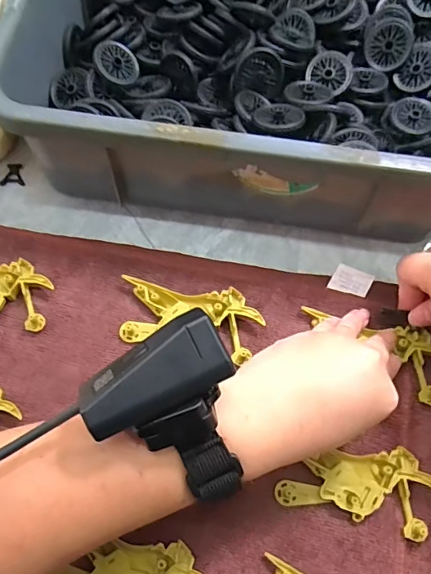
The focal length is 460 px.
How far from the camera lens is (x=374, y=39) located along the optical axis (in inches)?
16.89

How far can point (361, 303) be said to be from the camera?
0.356 m

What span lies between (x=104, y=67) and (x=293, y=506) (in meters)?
0.365

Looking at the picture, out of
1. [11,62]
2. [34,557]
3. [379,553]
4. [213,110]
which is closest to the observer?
[34,557]

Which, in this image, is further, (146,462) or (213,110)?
(213,110)

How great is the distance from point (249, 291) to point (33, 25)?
251 millimetres

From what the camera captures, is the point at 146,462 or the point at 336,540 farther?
the point at 336,540

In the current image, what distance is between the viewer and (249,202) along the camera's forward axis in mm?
368

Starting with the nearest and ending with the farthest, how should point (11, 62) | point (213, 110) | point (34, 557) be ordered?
point (34, 557) < point (11, 62) < point (213, 110)

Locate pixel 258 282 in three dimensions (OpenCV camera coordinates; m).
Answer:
(0.032, -0.001, 0.362)

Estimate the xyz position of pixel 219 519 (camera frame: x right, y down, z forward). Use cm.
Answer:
(0.3, 15.2, 28.1)

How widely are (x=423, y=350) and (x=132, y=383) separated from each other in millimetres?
233

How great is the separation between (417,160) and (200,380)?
200 mm

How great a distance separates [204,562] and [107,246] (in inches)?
9.68

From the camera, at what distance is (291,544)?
28.1 cm

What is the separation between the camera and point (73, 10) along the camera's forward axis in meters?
0.426

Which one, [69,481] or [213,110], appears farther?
[213,110]

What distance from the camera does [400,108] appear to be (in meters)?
0.416

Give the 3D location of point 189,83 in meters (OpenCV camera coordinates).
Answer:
(-0.023, -0.162, 0.404)

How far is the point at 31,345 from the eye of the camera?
33.1 centimetres

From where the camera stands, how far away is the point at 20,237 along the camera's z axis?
0.368 metres

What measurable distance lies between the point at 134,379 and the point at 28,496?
7.4 centimetres

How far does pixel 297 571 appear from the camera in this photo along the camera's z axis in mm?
268
